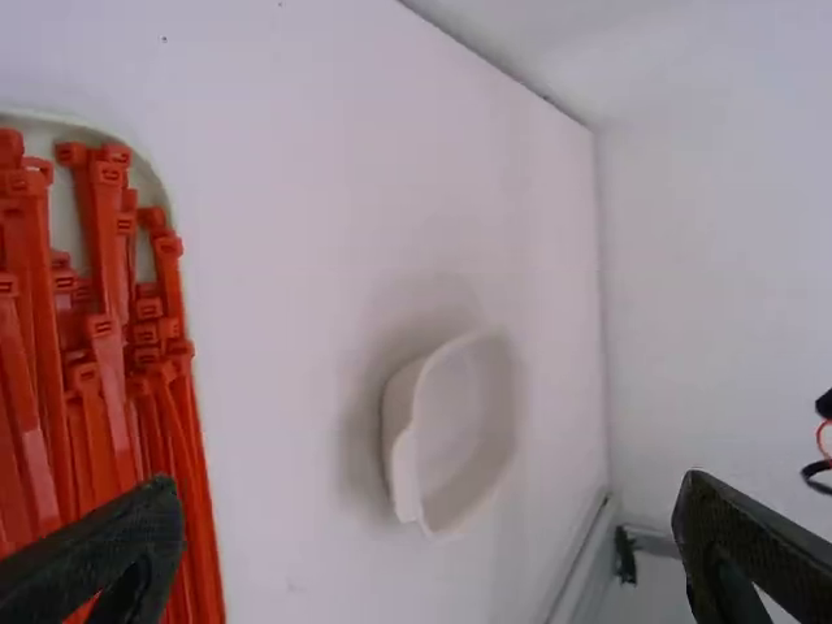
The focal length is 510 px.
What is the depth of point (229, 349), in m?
0.257
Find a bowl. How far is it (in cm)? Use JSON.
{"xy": [449, 429], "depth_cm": 44.8}
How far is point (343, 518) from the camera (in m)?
0.331
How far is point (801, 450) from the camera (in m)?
0.852
